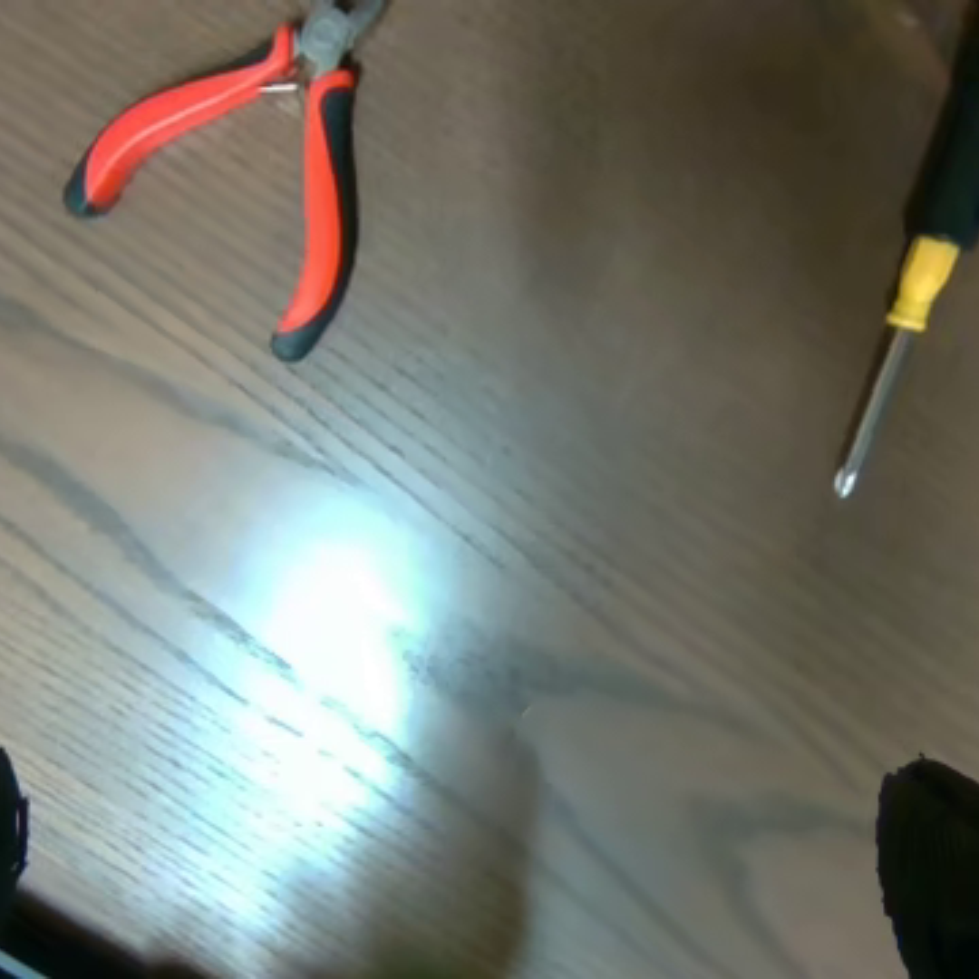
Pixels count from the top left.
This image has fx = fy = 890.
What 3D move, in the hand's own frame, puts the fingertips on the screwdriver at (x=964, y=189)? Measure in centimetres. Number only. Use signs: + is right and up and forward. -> 13, 4, 17
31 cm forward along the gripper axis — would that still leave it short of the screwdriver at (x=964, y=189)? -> no
